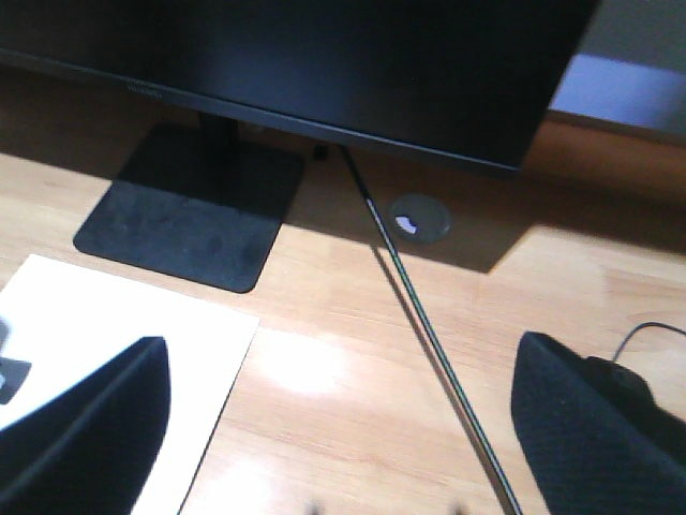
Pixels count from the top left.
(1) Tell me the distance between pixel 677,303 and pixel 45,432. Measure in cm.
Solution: 56.0
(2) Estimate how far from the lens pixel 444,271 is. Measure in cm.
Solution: 50.7
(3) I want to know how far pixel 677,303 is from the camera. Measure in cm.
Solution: 50.4
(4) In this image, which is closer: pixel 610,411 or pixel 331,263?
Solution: pixel 610,411
